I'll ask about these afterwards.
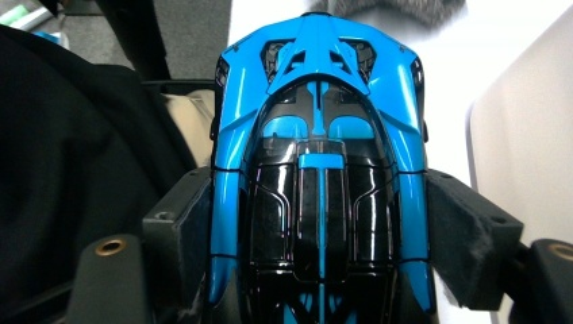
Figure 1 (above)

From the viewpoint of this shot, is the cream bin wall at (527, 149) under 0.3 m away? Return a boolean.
True
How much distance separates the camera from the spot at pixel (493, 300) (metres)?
Approximately 0.068 m
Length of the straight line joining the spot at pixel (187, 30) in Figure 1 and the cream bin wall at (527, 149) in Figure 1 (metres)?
Approximately 1.159 m
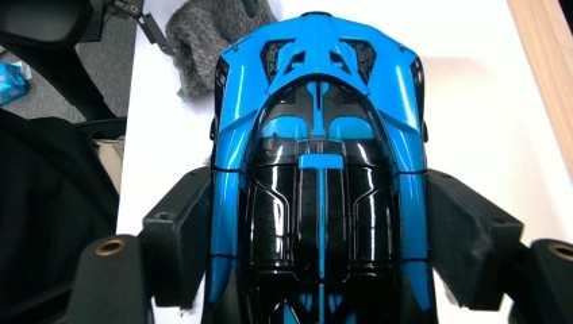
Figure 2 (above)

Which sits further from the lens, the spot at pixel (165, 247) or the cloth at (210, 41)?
The cloth at (210, 41)
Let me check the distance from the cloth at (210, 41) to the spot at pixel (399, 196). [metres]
Approximately 0.261 m
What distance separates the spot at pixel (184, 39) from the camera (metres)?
Approximately 0.307 m
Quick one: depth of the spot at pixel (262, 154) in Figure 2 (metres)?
Approximately 0.084 m
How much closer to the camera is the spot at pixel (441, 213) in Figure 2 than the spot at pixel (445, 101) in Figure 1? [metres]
0.147 m
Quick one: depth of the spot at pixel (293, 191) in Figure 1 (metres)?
Approximately 0.079 m
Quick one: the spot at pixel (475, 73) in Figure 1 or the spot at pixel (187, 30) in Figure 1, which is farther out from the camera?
The spot at pixel (187, 30) in Figure 1
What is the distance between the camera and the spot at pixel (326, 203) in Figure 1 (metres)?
Approximately 0.078 m
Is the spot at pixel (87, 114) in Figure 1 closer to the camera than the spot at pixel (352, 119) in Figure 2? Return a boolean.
False
